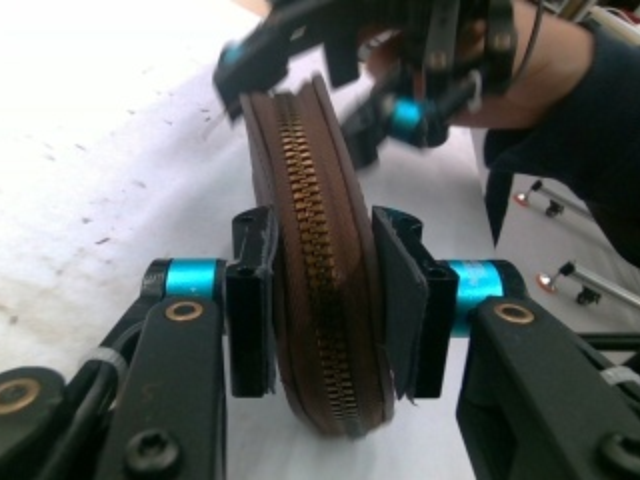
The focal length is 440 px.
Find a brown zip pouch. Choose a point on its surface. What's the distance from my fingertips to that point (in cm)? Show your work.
Where the fingertips would meet: at (321, 268), depth: about 11.4 cm
Brown zip pouch: at (329, 299), depth: about 9.8 cm
Ahead = object depth - fingertip depth = 9.8 - 11.4 = -1.6 cm
Right of the fingertips: about 0.0 cm
Down from the fingertips: about 0.6 cm
Distance = sqrt(ahead^2 + right^2 + down^2) = sqrt((-1.6)^2 + 0.0^2 + 0.6^2) = 1.7 cm
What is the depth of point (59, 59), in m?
0.231
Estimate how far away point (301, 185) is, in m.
0.104
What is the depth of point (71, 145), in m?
0.191
